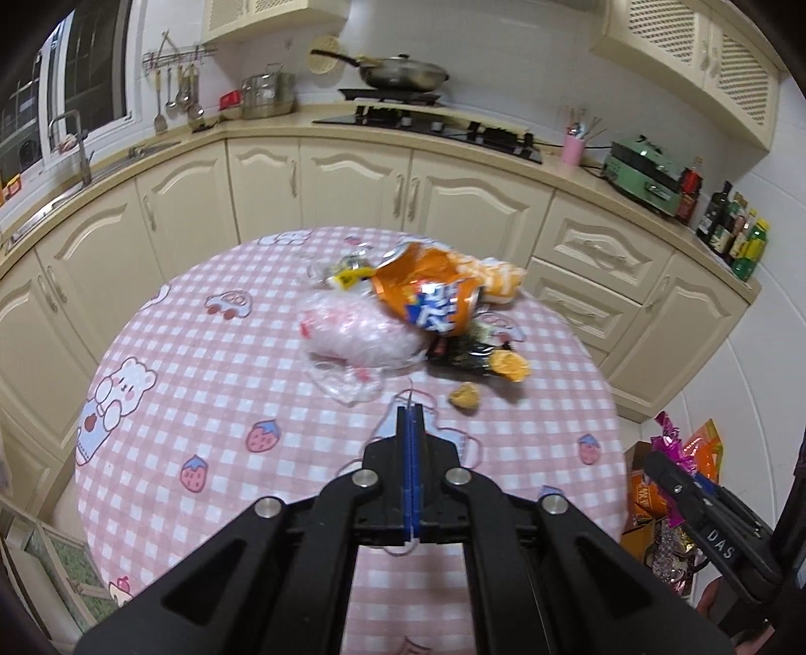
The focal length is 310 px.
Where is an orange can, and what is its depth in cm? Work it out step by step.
Pixel: (421, 285)
Edge pixels: (390, 255), (468, 325)
Span in the image = √((468 - 390)² + (325 - 255)²) = 105 px
Actual span ≈ 9.4 cm
Distance = focal length × actual span / span in the image = 310 × 9.4 / 105 = 27.8 cm
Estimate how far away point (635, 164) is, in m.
0.625
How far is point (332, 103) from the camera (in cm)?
116.5
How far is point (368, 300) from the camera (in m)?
0.273
